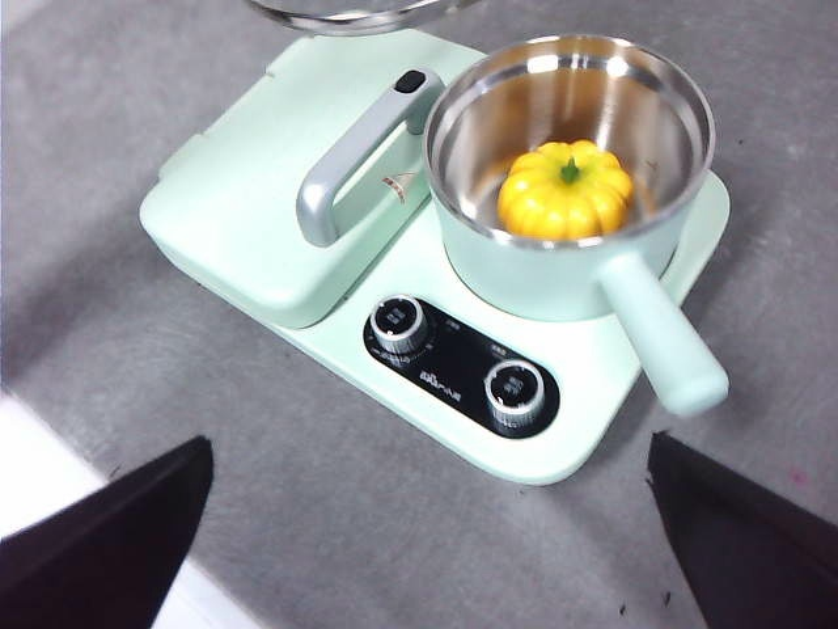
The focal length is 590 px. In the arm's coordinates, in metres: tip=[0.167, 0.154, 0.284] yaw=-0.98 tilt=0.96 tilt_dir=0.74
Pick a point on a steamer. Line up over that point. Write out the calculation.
Steamer: pixel (566, 278)
Going straight down, the gripper lands at: (519, 609)
Offset right in the picture ≈ 0.044 m
Offset up in the picture ≈ 0.148 m
Picture right, in the arm's axes = (cos(yaw), sin(yaw)) = (cos(-0.98), sin(-0.98)) = (0.557, -0.830)
Picture up, in the arm's axes = (-sin(yaw), cos(yaw)) = (0.830, 0.557)
Move = offset right × picture right + offset up × picture up = 0.044 × (0.557, -0.830) + 0.148 × (0.830, 0.557) = (0.147, 0.046) m
Goal = tip + move = (0.167, 0.154) + (0.147, 0.046) = (0.314, 0.200) m
Length of the move = √(0.147² + 0.046²) = 0.154 m
Lined up before the move (within 0.02 m)? 0.154 ≥ 0.02, so no
